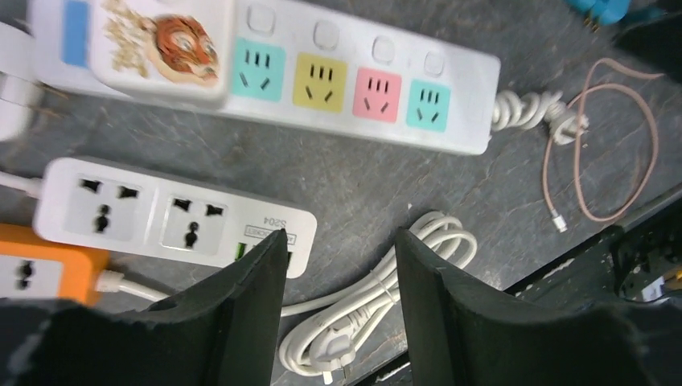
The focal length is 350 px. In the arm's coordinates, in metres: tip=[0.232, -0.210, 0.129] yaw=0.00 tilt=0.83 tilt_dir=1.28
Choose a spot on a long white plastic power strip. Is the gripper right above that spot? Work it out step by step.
Long white plastic power strip: at (415, 88)
Spot straight below the gripper: (301, 209)
Error right in the image ≈ 0.084 m
Error up in the image ≈ 0.085 m
Image right, in the arm's axes = (cos(yaw), sin(yaw)) = (cos(0.00), sin(0.00)) = (1.000, 0.000)
Image up, in the arm's axes = (-sin(yaw), cos(yaw)) = (0.000, 1.000)
Move = error right · image right + error up · image up = 0.084 · (1.000, 0.000) + 0.085 · (0.000, 1.000) = (0.084, 0.085) m
New position = tip + move = (0.232, -0.210) + (0.084, 0.085) = (0.316, -0.125) m
Distance to move = √(0.084² + 0.085²) = 0.120 m
Lined up (within 0.02 m)? 0.120 ≥ 0.02, so no
